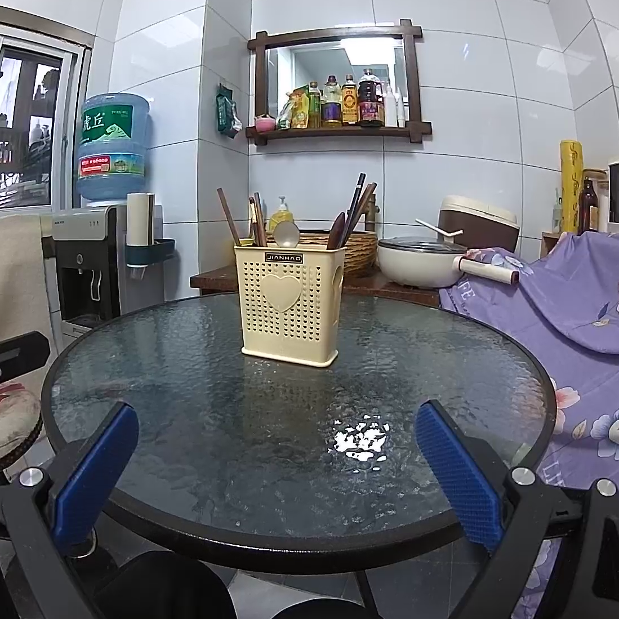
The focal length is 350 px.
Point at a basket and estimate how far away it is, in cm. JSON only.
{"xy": [289, 291], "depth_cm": 45.1}
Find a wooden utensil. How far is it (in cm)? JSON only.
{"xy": [336, 232], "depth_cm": 41.9}
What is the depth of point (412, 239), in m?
1.004
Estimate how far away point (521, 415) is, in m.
0.306
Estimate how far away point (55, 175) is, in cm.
108.8
